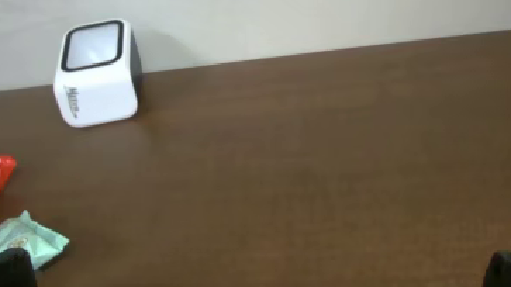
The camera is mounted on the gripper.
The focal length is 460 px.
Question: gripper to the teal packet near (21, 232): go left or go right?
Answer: For the teal packet near (21, 232), it's left.

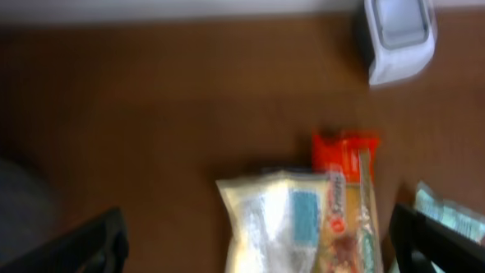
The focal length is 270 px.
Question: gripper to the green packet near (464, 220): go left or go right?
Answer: For the green packet near (464, 220), it's right.

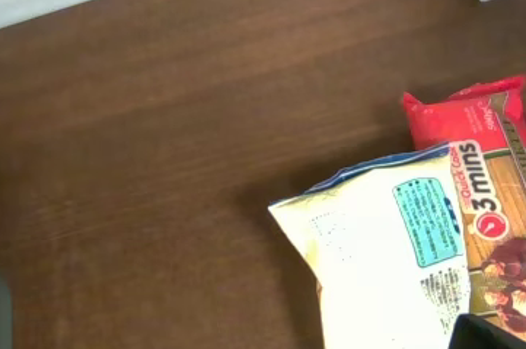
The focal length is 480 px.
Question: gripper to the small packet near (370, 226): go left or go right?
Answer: For the small packet near (370, 226), it's right.

